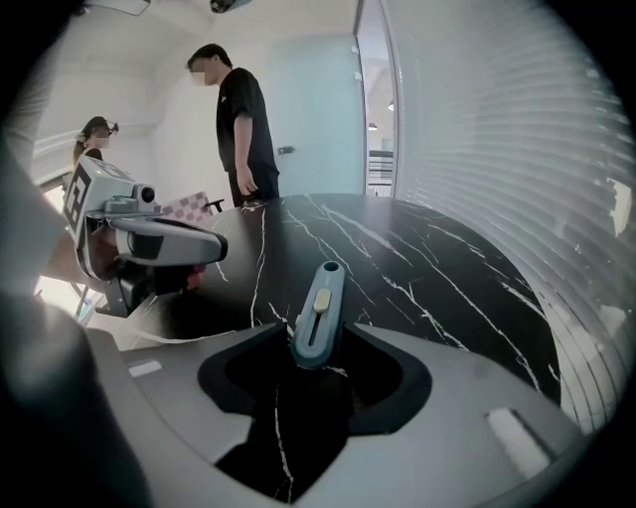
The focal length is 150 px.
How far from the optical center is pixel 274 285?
6.21 inches

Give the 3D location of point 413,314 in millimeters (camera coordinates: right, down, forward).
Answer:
(81, 53, 109)

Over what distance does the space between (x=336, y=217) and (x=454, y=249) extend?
0.735ft

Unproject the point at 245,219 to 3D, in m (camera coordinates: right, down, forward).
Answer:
(-0.192, -0.083, 0.373)

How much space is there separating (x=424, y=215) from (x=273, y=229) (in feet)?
1.099

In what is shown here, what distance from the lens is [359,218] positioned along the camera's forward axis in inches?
11.82

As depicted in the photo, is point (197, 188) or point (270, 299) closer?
point (270, 299)

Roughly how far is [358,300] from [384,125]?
2375 mm

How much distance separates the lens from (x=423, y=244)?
0.198 metres

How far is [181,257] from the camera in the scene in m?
0.096

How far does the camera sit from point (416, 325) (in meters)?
0.100

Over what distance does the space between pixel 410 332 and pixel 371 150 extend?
6.441ft

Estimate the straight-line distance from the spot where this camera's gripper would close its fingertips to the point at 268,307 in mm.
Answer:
48

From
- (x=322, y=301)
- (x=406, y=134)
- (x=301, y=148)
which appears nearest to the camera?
(x=322, y=301)

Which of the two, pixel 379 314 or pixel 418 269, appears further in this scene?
pixel 418 269

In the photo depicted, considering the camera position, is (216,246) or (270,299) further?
(270,299)

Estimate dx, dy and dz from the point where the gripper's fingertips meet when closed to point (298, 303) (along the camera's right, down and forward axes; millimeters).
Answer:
(-11, -4, 28)

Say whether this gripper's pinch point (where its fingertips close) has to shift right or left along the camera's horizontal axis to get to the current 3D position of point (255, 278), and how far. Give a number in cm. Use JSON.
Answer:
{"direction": "left", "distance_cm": 6.7}

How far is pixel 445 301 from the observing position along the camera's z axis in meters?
0.113

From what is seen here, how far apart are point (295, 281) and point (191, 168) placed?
8.169 ft

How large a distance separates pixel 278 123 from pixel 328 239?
167.1 centimetres

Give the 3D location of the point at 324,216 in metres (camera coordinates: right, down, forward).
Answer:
(0.014, -0.076, 0.328)

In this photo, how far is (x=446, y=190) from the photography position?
1.136 ft

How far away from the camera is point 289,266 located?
18.4cm

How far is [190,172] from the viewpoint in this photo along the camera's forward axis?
156.8cm

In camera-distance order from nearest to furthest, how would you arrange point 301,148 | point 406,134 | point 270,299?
point 270,299 → point 406,134 → point 301,148
